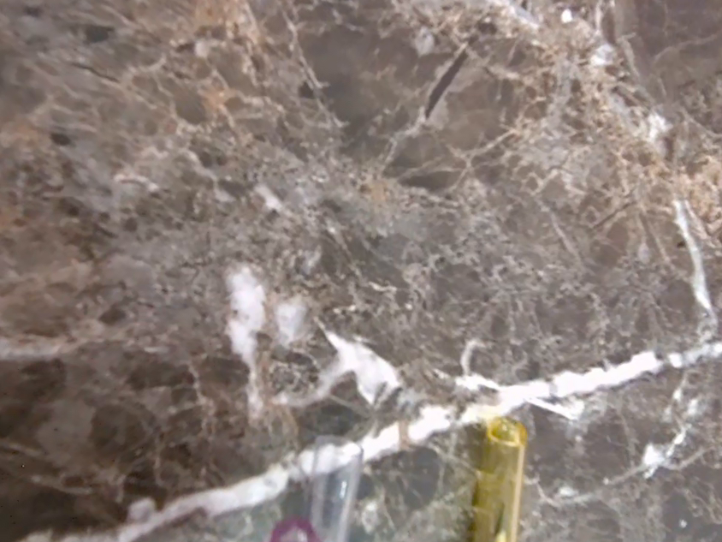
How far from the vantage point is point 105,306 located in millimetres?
95

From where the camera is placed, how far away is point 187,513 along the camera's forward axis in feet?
0.35

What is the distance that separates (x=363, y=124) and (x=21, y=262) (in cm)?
6.8

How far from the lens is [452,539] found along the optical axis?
0.455ft

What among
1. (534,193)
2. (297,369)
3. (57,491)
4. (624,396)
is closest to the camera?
(57,491)

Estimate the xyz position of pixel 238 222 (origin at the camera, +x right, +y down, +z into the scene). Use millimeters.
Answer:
(-24, -9, 106)

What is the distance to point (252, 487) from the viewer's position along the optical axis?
0.368 feet

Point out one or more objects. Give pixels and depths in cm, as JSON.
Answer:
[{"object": "yellow cover", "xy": [500, 495], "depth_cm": 13.8}]

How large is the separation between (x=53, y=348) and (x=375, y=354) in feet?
0.21

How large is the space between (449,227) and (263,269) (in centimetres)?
4.4

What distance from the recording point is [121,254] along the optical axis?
0.10 m

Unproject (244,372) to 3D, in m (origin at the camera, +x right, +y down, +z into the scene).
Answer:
(-0.023, 0.018, 0.109)

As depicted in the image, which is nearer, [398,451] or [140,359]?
[140,359]

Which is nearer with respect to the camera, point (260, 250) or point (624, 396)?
point (260, 250)

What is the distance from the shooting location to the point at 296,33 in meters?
0.11

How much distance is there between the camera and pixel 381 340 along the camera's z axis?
12.4 cm

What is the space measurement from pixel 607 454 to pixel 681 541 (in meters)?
0.04

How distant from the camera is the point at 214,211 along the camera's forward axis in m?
0.10
